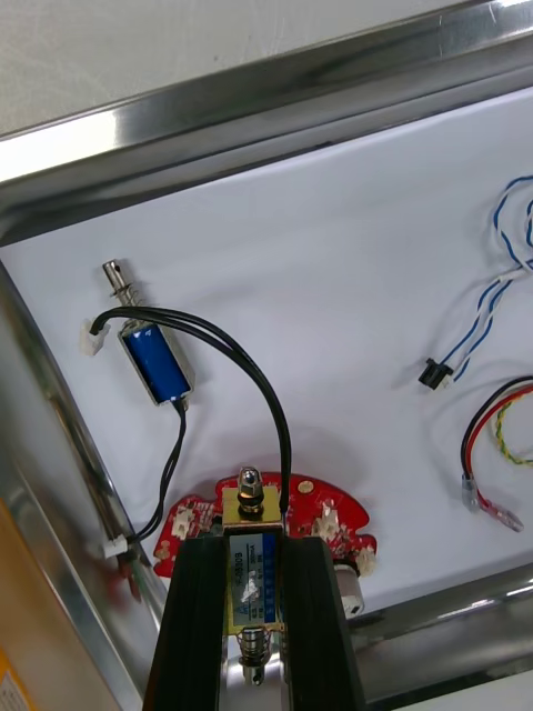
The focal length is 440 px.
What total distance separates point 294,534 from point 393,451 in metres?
0.054

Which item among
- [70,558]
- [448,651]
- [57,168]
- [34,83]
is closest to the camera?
[57,168]

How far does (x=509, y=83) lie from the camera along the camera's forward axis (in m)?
0.141

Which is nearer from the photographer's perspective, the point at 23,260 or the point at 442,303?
the point at 23,260

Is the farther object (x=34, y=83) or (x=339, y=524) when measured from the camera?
(x=339, y=524)

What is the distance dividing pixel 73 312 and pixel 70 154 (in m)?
0.058

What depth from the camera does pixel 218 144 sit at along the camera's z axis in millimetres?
128

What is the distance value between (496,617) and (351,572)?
82 mm

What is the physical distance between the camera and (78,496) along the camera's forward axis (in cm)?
16.4

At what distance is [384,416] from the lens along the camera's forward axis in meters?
0.179

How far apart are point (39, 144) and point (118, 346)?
0.070 m

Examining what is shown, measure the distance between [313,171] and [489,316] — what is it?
89 millimetres

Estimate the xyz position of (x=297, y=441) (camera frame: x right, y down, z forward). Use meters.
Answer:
(0.017, 0.040, 0.179)

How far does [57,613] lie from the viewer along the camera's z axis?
0.640ft

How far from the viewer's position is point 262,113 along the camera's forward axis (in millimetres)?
116

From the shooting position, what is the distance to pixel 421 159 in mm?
150

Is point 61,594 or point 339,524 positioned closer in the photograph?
point 61,594

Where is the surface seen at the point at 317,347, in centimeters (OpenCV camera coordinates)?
(2.3, 0.1, 16.7)

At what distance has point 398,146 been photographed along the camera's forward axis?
0.148m

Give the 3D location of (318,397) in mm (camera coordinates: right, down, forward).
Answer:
(25, 21, 173)

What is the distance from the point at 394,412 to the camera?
0.179 m

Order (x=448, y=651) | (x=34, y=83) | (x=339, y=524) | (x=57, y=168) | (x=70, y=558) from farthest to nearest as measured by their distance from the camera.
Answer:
1. (x=448, y=651)
2. (x=339, y=524)
3. (x=70, y=558)
4. (x=34, y=83)
5. (x=57, y=168)

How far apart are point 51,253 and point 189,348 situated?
0.057 meters
